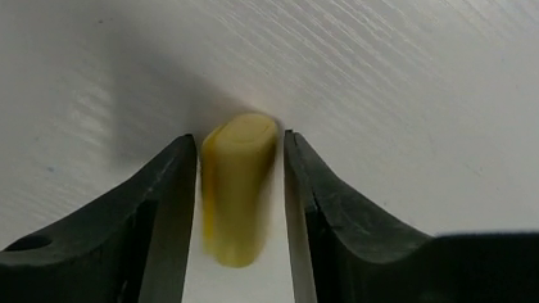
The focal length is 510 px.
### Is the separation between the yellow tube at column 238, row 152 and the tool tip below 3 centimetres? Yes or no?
Yes

